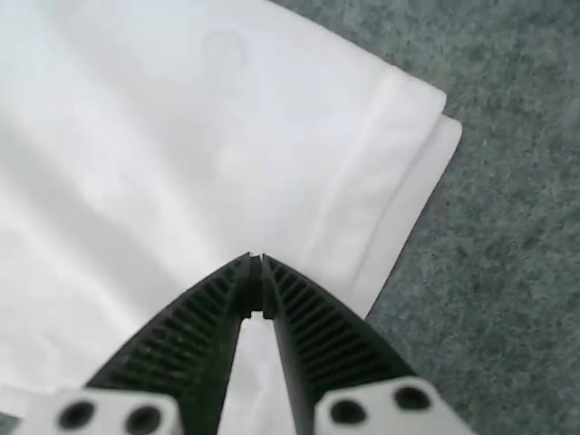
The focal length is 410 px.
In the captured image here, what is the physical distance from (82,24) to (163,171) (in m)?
0.047

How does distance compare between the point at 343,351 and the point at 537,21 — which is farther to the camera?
the point at 537,21

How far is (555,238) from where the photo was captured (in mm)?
141

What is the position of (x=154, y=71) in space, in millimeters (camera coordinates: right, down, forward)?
(-39, -41, 122)

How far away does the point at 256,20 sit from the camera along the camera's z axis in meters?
0.122

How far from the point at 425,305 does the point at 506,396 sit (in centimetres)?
5.0

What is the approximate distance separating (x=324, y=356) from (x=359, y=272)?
5.3cm

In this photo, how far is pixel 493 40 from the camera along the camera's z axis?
128 mm

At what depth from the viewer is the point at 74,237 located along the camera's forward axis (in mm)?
126

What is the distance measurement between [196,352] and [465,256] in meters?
0.097

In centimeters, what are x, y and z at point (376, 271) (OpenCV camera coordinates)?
(3.1, 2.0, 13.8)

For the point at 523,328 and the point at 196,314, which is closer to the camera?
the point at 196,314

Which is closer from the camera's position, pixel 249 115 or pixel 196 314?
pixel 196 314

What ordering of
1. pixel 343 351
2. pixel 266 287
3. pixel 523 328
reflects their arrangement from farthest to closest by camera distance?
pixel 523 328 → pixel 266 287 → pixel 343 351

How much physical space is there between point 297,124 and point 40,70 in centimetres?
7.7

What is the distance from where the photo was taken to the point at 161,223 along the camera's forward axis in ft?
0.424

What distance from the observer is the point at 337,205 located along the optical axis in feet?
0.436

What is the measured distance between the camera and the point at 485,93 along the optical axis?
131 millimetres

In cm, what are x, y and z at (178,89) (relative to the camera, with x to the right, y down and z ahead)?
(-3.2, -3.7, 12.3)

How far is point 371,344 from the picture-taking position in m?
0.091

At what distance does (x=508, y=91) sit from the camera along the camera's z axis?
0.131 meters

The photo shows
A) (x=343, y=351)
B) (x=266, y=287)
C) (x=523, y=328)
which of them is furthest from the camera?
(x=523, y=328)

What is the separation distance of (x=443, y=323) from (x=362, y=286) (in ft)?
0.108
